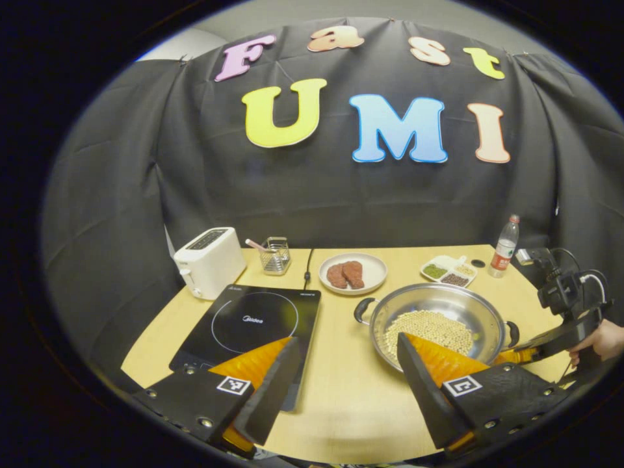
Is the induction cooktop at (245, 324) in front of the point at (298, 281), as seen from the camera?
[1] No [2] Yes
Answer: 2
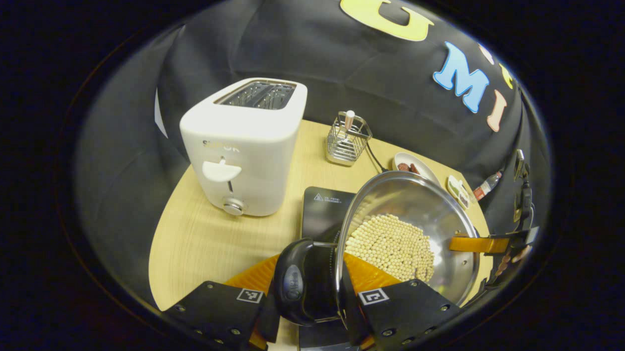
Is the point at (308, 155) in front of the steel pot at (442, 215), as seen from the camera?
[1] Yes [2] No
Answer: 2
